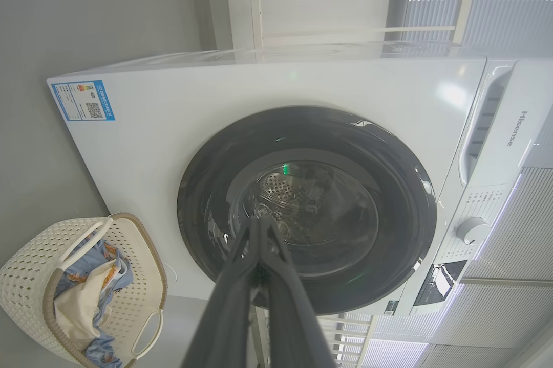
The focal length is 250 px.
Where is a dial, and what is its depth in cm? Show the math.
Location: (471, 229)
Edge pixels: (462, 241), (484, 220)
Span in pixels = √((484 - 462)² + (241 - 220)²) = 30 px
Real span ≈ 5.4 cm
Distance = focal length × real span / span in pixels = 250 × 5.4 / 30 = 45.0 cm
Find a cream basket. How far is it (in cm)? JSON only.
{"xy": [24, 266], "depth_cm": 35.6}
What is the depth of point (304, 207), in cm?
55.2
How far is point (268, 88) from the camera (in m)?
0.382
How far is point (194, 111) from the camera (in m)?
0.415
